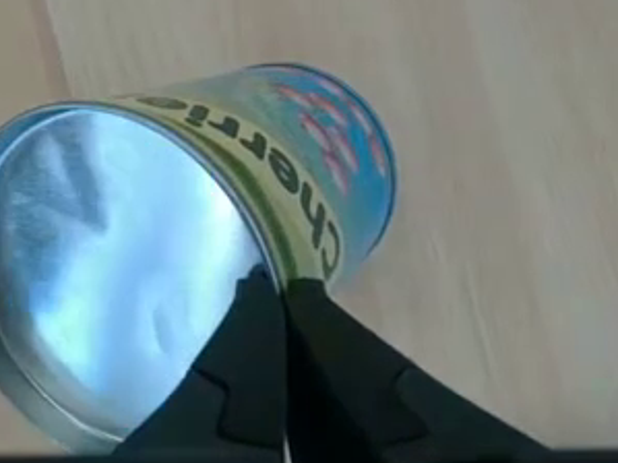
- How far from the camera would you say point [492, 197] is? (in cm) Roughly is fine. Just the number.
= 23
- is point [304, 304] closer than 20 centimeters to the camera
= Yes
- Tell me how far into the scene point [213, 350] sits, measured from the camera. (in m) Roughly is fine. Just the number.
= 0.08
